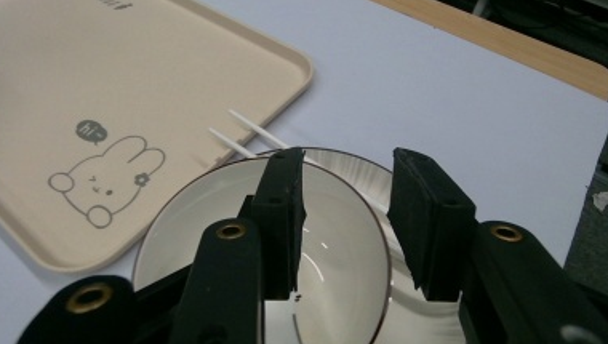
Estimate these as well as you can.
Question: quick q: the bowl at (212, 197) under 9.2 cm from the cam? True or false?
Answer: False

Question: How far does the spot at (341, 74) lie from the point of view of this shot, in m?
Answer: It's 0.339 m away.

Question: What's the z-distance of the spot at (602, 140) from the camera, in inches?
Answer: Roughly 11.7 in from the viewpoint.

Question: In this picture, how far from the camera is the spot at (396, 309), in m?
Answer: Roughly 0.211 m.

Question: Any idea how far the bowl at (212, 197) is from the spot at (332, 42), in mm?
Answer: It's about 246 mm.

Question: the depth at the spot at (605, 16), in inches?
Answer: 51.6 in from the camera.

